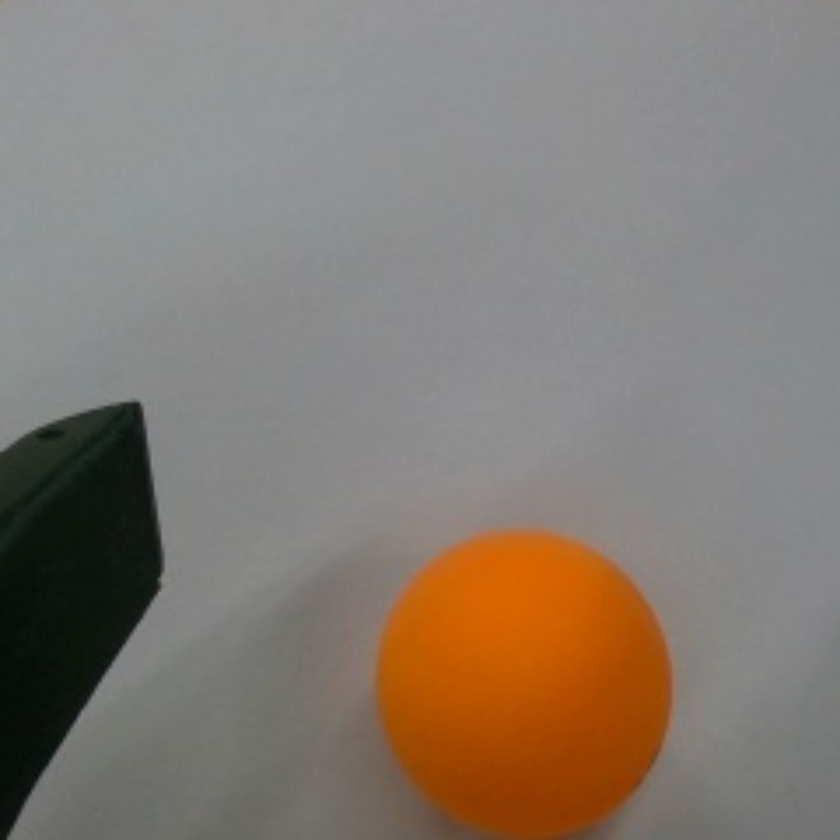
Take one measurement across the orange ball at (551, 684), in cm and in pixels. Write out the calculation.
Actual size ≈ 3.8 cm
Opposite edges: (376, 684), (670, 684)
Size in the image = 670 - 376 = 294 px
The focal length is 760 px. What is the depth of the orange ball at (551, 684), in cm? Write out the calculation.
Distance = focal length * actual size / size in the image = 760 * 3.8 / 294 = 9.8 cm
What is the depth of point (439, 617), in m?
0.10
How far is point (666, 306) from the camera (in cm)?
17.3
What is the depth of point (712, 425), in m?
0.16
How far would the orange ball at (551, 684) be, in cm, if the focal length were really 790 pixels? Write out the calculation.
Distance = focal length * actual size / size in the image = 790 * 3.8 / 294 = 10.2 cm
